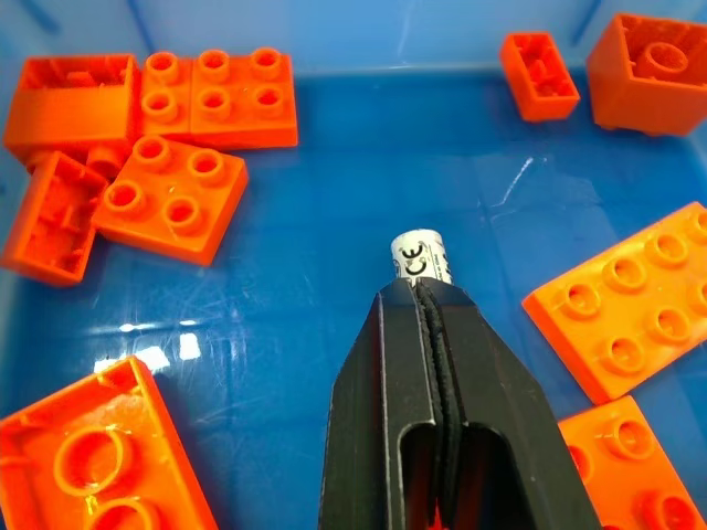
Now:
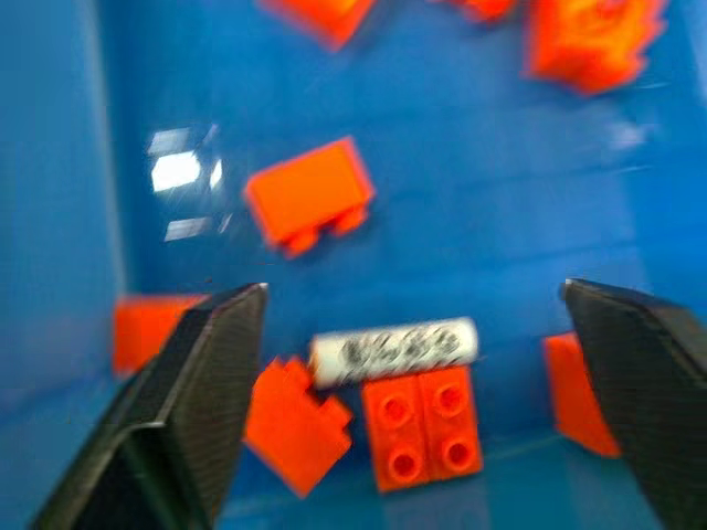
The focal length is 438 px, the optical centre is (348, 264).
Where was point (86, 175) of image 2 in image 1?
out of view
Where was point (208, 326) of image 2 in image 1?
on the gripper
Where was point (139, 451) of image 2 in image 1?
on the gripper
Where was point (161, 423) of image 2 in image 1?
on the gripper
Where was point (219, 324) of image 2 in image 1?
on the gripper
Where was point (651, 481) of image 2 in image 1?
on the gripper
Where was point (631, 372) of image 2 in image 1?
on the gripper
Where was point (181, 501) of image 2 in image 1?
on the gripper
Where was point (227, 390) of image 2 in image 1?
on the gripper
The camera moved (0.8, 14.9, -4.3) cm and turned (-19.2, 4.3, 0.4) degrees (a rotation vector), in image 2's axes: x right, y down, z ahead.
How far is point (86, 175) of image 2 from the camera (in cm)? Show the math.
Match in image 1: out of view, so can't triangulate
Depth ≈ 13.0 cm
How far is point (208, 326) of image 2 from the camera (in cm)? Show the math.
Match in image 1: it moves with the camera, so can't triangulate
Depth ≈ 7.1 cm
